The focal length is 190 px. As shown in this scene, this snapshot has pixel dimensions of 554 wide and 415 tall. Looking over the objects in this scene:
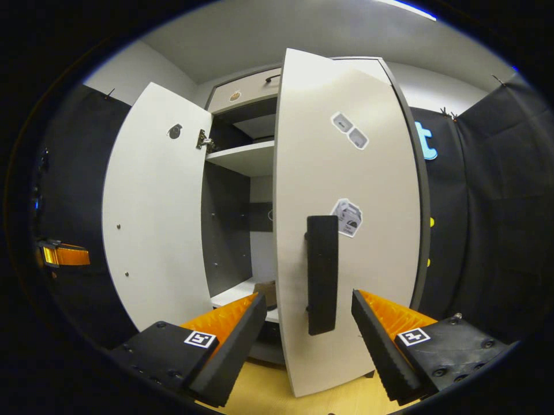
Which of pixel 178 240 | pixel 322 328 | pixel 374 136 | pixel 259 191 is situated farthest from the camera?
pixel 259 191

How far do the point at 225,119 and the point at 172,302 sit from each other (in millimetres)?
605

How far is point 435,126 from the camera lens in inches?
28.60

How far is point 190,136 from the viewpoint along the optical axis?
0.42 meters

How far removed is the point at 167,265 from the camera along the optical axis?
0.34 metres

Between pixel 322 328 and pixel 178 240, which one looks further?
pixel 178 240

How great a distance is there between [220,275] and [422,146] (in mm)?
1229

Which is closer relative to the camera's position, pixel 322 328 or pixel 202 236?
pixel 322 328

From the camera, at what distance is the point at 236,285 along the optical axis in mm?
572

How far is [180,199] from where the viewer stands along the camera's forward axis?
15.53 inches

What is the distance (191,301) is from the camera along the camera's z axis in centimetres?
36.3

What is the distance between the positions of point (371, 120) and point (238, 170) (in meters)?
0.48

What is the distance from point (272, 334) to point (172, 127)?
2.500 feet

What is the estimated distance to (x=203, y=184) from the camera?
0.48 m

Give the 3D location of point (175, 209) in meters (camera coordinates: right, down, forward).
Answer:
(-0.235, 0.004, 0.379)

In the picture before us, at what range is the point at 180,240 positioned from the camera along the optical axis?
1.258ft

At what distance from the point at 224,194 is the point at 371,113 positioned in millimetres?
476

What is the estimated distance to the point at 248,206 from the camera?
0.70 metres

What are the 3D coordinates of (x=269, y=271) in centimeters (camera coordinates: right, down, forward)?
(-3.5, 27.1, 65.9)

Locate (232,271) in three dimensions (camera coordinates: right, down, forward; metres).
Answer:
(-0.152, 0.237, 0.566)

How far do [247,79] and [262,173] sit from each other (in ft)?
1.31

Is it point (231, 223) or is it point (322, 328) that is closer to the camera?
point (322, 328)

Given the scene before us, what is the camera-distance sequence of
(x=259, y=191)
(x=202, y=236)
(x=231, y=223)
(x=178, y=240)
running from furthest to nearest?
(x=259, y=191) > (x=231, y=223) > (x=202, y=236) > (x=178, y=240)
